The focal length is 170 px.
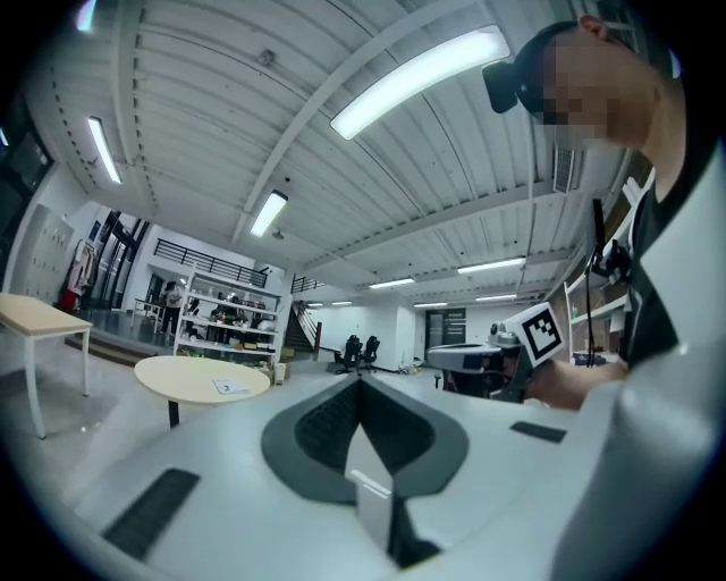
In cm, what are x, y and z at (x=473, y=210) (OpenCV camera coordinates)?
(140.1, -100.2, 181.5)

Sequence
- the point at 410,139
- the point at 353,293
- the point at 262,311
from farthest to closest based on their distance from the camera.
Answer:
the point at 353,293, the point at 262,311, the point at 410,139

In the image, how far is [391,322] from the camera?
5.851m

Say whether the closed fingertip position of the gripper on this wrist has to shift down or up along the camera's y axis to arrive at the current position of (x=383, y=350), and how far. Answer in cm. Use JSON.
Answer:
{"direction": "down", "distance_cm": 205.0}

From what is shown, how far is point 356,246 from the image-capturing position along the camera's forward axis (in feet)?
10.574

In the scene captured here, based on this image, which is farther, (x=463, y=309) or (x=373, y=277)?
(x=463, y=309)

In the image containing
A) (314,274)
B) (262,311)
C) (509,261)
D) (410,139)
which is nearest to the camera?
(410,139)

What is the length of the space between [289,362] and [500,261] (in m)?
5.173

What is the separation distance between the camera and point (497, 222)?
210.1cm

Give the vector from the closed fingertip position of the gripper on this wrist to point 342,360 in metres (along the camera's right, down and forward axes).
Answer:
(-0.586, 1.986, 4.627)

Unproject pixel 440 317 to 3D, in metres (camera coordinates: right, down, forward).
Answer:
(3.288, 1.133, 6.734)

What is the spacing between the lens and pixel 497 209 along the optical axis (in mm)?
1652

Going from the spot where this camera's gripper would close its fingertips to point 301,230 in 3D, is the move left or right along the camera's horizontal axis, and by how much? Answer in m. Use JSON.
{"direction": "left", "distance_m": 1.136}

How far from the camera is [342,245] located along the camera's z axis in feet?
11.241

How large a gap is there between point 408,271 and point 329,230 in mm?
2398

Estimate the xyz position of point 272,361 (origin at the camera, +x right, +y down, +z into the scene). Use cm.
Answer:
(-205.6, 165.0, 352.7)

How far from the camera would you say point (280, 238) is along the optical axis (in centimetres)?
250.7

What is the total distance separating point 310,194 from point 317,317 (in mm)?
6336

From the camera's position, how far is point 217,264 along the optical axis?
23.376 ft

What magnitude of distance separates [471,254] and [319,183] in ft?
10.183

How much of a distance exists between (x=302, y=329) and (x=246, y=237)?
4681 mm

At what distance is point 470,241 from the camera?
2.696 meters

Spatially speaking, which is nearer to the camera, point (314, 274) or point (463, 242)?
point (463, 242)

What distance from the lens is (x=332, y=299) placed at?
664.3cm

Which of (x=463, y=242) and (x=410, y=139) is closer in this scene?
(x=410, y=139)

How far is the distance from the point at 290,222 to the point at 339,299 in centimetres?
417.3

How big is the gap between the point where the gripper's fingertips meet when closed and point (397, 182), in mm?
2154
